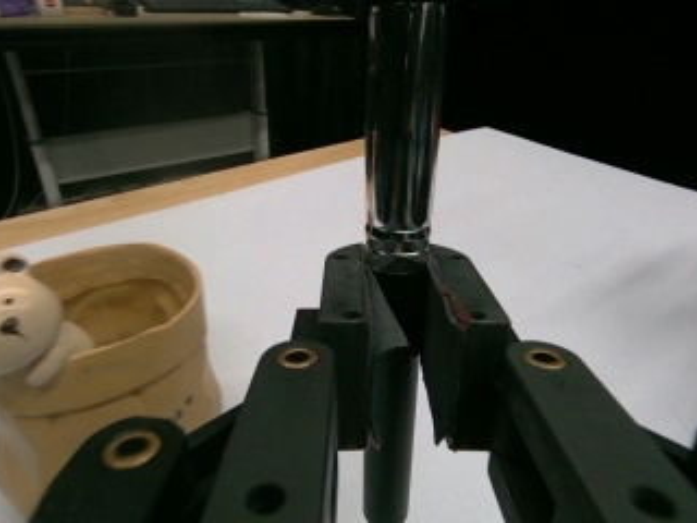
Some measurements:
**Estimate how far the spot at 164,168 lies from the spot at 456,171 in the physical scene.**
approx. 57.8 inches

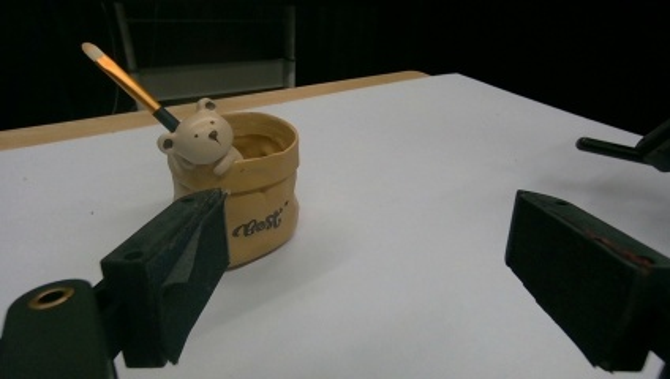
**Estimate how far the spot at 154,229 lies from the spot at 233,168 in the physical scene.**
approx. 4.4 inches

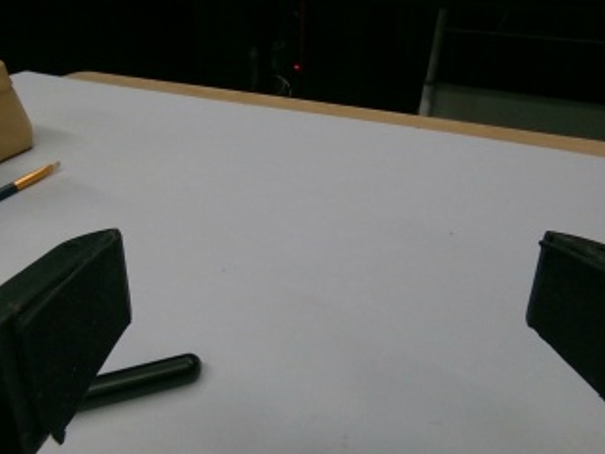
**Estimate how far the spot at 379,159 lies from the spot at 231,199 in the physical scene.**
approx. 5.3 inches

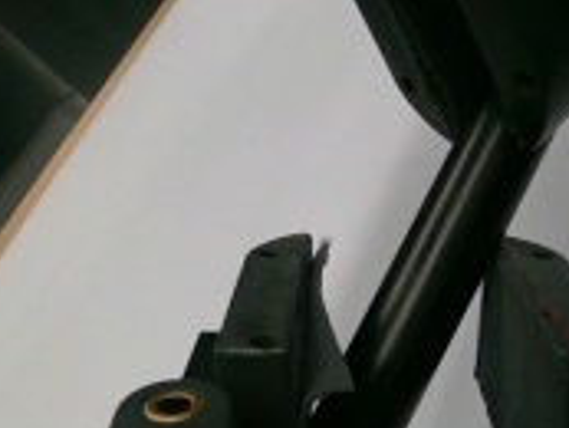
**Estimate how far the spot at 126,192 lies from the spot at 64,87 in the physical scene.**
approx. 60.3 inches

